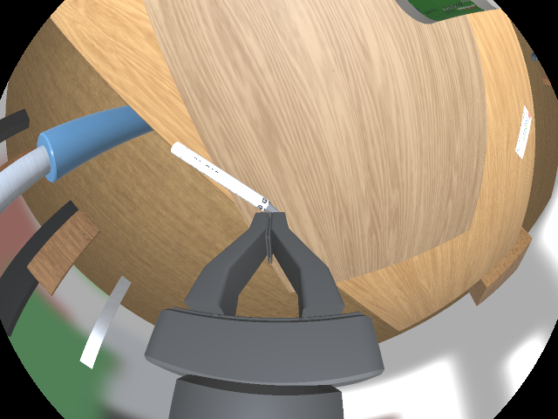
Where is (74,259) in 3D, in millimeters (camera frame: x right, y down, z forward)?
(-1852, 454, 902)

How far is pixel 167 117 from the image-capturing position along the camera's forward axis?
130 millimetres

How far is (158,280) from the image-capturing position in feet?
5.397

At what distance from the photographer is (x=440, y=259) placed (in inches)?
8.99

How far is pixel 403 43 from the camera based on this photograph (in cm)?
8.6

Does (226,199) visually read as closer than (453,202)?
No

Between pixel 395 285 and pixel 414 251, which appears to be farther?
pixel 395 285

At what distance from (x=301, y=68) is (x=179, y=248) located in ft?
4.987

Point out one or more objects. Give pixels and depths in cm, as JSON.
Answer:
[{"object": "marker", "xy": [222, 177], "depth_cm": 15.1}]

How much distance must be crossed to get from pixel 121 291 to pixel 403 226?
2.745m

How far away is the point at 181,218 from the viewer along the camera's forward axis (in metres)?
1.159

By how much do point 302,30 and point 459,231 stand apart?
32.9 centimetres

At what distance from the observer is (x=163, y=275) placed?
157.1 centimetres

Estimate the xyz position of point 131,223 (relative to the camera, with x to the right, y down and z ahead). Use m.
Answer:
(-1.228, 0.112, 1.208)

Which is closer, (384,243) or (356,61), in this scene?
(356,61)

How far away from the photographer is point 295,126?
0.448 feet

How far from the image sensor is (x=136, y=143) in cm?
86.1

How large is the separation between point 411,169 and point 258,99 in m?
0.157
